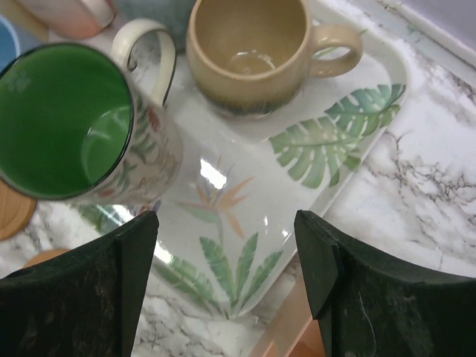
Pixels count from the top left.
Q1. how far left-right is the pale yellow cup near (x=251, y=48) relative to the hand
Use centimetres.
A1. Best guess: 2.1 cm right.

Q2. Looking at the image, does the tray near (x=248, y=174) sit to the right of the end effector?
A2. yes

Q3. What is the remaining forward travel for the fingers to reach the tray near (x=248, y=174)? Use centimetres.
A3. 10.1 cm ahead.

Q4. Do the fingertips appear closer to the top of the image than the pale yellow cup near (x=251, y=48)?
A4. No.

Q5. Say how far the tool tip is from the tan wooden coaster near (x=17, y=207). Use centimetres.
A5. I estimate 25.8 cm.

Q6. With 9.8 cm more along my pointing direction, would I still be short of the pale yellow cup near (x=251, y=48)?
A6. yes

